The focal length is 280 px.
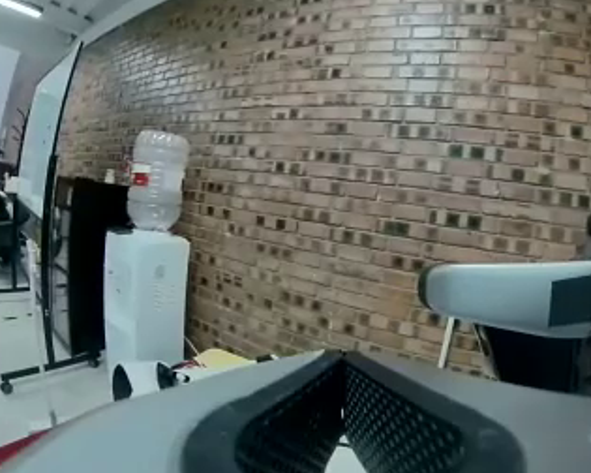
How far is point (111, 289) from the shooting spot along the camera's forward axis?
119.8 centimetres

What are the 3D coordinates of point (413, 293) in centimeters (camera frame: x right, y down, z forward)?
(41.6, 21.0, 94.7)

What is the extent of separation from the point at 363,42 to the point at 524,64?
638mm

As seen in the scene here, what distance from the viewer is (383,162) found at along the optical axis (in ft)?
3.21

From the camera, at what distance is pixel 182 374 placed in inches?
14.79

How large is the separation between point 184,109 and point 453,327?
1.68 meters

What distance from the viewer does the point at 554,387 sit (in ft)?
0.36

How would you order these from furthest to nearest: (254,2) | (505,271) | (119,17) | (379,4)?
(119,17) → (254,2) → (379,4) → (505,271)

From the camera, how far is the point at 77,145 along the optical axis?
2232 millimetres

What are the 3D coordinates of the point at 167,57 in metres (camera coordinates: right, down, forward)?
(-0.861, -1.141, 1.594)

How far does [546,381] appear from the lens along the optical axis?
0.371 ft

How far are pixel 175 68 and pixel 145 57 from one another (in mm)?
459

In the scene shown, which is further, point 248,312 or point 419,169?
point 248,312

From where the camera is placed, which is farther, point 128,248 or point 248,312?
point 248,312

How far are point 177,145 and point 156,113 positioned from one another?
656 millimetres

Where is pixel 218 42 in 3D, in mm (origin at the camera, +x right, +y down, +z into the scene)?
(-456, -1068, 1373)

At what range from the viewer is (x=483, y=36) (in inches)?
30.00

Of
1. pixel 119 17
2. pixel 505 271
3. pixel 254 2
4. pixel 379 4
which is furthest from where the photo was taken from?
pixel 119 17

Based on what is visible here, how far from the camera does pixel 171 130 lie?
1.54 m

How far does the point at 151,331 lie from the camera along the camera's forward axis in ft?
3.88

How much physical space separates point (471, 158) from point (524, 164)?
7.20 inches

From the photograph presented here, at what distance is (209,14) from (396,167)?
4.923 ft

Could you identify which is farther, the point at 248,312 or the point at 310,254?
the point at 248,312
